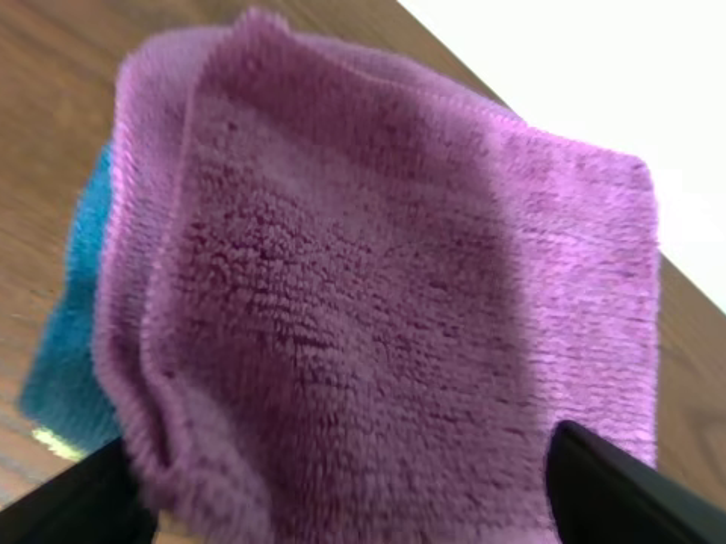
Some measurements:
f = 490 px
**Distance of the surface at <649, 118> from the lens? Answer in cm. Format: JSON**
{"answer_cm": 32.7}

**How far back from the lens is the surface at <481, 38>? Answer in cm. Format: JSON**
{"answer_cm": 30.8}

**What is the depth value of the surface at <224, 304>? Answer in cm. Format: JSON**
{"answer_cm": 9.6}

**Work out how far the surface at <5, 364> is from the camera's viewpoint. Answer in cm. Format: JSON**
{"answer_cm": 17.1}

**Is the surface at <132, 425> less than 20 cm out from the lens? Format: JSON**
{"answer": true}

**What distance separates the surface at <9, 414> from the camera? Answer in cm. Format: JSON**
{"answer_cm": 16.9}

